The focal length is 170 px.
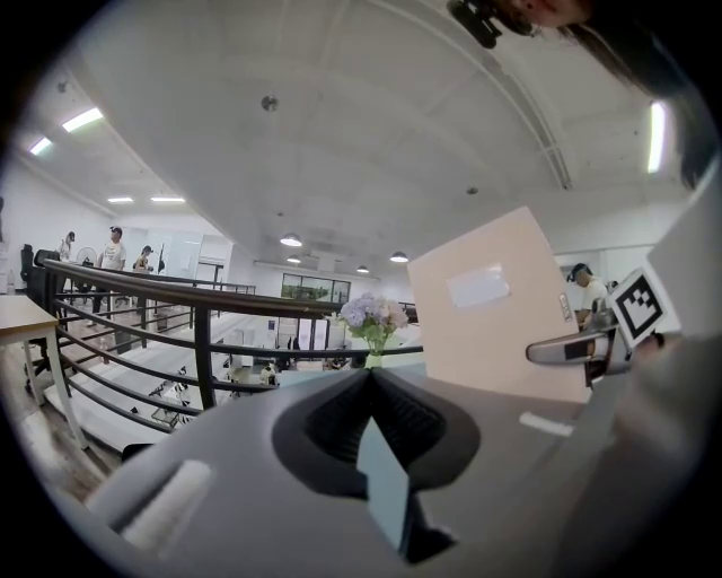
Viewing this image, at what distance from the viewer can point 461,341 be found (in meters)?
0.251

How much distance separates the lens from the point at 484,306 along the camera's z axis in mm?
227

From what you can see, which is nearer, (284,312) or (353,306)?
(353,306)

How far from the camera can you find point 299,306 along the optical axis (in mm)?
641

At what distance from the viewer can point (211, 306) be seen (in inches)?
20.29

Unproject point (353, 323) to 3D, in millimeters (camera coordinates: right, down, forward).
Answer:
(-20, 89, 396)

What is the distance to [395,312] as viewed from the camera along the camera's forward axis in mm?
431

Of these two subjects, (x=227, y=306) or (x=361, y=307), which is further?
(x=227, y=306)

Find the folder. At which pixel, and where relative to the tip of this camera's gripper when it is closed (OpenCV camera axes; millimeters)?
(496, 305), offset (192, -25, 103)

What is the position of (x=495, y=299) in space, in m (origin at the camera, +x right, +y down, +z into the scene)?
(0.199, 0.021, 0.214)

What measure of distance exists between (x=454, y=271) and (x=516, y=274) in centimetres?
9.8

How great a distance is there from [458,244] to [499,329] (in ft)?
0.496

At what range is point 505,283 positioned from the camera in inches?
8.04

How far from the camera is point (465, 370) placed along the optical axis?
0.242 m

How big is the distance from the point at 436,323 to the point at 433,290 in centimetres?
5.9

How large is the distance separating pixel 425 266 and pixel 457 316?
0.353 ft

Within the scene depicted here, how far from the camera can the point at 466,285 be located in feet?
0.821

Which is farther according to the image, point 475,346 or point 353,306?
point 353,306
